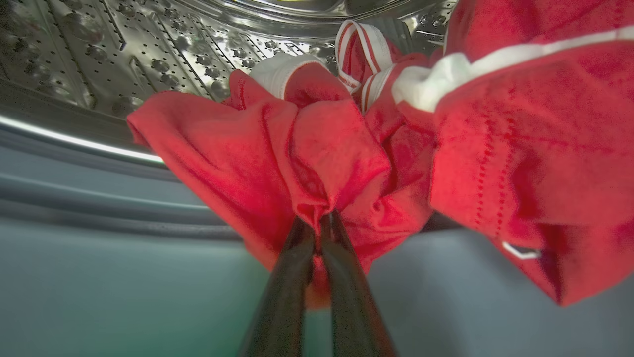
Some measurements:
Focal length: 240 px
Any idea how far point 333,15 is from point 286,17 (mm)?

62 millimetres

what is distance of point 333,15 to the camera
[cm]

31.2 centimetres

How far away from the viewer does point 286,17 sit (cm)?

31.0 centimetres

